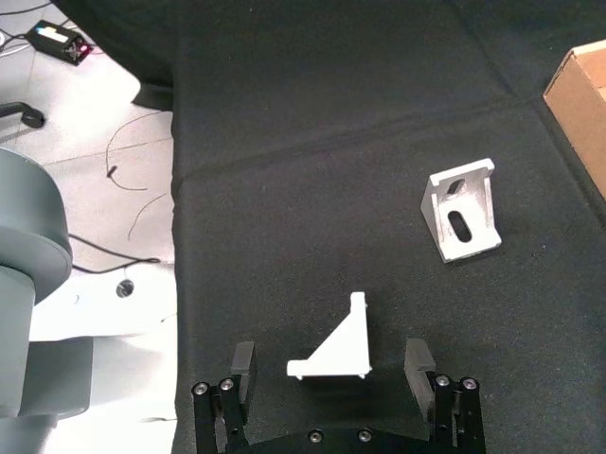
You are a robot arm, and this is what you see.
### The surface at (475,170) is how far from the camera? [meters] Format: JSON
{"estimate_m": 0.20}

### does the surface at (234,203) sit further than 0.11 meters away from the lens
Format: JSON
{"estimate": true}

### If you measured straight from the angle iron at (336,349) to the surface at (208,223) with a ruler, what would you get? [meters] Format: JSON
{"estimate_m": 0.13}

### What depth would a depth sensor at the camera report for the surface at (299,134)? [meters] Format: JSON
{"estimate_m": 0.27}

